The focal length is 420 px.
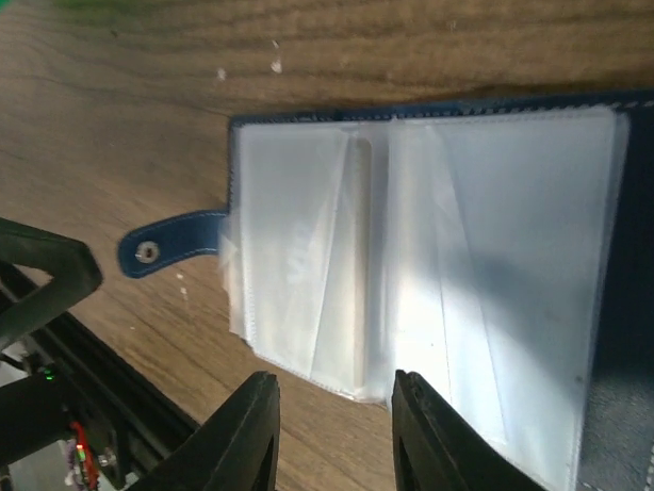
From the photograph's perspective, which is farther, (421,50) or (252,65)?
(252,65)

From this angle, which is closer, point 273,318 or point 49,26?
point 273,318

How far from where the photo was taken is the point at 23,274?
16.43 inches

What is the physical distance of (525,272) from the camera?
0.336 ft

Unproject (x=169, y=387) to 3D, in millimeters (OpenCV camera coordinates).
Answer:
(-100, 90, 263)

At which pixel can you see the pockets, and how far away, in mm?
(492, 279), 109 mm

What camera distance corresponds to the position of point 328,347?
0.150m

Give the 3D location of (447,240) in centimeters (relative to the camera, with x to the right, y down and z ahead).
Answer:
(3.4, -0.1, 11.5)

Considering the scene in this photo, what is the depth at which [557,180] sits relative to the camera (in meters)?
0.093

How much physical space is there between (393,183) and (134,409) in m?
0.282

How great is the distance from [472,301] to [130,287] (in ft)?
0.750

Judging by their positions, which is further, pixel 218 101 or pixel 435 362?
pixel 218 101

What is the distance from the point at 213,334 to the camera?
0.219m

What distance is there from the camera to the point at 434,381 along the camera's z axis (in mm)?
129

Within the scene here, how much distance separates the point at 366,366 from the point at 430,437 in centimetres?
7.9

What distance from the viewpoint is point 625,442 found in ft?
0.344

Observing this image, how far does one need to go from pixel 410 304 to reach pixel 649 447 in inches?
2.72

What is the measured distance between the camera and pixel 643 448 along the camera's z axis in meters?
0.104
